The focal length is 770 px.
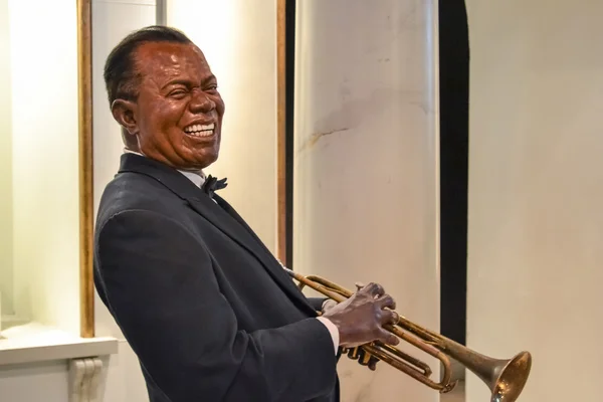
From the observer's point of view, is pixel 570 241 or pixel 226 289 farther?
pixel 570 241

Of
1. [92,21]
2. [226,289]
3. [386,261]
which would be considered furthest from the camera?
[92,21]

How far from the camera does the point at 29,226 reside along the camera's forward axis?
3295 mm

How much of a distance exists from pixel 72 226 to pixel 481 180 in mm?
1781

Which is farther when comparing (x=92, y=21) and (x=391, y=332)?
(x=92, y=21)

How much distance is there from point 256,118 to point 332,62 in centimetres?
104

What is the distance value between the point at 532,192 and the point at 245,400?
236cm

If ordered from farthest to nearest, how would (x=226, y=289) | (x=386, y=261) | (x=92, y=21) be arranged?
(x=92, y=21)
(x=386, y=261)
(x=226, y=289)

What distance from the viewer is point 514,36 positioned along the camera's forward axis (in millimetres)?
3314

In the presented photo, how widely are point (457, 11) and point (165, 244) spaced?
269 centimetres

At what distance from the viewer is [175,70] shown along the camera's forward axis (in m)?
1.38

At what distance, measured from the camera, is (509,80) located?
3340 mm

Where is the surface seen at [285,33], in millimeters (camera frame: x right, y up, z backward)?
(-63, 677, -3121)

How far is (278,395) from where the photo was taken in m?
1.22

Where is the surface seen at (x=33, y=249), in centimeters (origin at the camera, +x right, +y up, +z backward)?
(-114, -21, -328)

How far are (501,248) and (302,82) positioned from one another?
1565 mm

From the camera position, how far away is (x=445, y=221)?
141 inches

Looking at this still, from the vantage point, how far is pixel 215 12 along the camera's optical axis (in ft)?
10.4

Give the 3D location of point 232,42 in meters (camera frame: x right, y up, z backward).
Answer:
(-0.28, 0.65, -3.16)

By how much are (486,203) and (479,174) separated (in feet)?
0.45

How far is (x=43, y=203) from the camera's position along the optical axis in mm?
3205

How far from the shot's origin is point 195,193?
137 cm

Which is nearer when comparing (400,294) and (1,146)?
(400,294)
